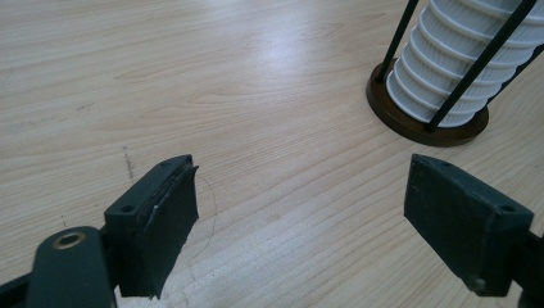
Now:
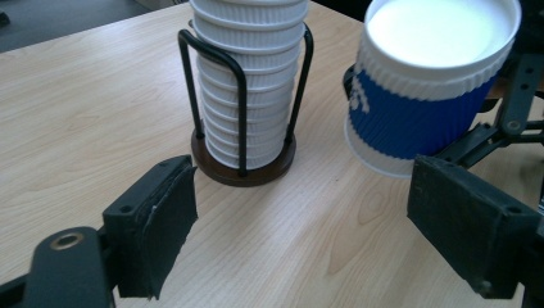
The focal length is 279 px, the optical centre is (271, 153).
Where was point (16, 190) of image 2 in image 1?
[202, 91]
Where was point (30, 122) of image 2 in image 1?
[210, 34]
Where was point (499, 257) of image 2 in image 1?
on the gripper
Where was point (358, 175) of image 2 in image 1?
out of view
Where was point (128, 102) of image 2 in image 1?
[298, 34]
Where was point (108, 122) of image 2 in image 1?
[280, 49]
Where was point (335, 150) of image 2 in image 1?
[532, 133]
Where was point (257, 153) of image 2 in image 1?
[460, 108]
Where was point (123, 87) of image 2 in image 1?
[292, 20]
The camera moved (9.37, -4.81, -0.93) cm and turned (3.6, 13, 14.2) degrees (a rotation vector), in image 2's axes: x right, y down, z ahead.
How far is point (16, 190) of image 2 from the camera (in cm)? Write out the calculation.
Same point in image 1: (202, 91)
Lens distortion: small
Without the rotation = (202, 91) rotated by (-3.6, -13, -14.2) degrees = (119, 133)
Parallax in x = 119 - 16 = 103 px
Pixels from centre = 119 - 271 = -152 px
Depth = (focal length × move right - pixels from centre × move ahead) / parallax = (279 × 9.37 - (-152) × (-0.93)) / 103 = (2614.23 - 141.36) / 103 = 2472.87 / 103 = 24.0 cm
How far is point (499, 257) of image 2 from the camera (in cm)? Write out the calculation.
Same point in image 1: it moves with the camera, so can't triangulate
Estimated depth ≈ 6.3 cm
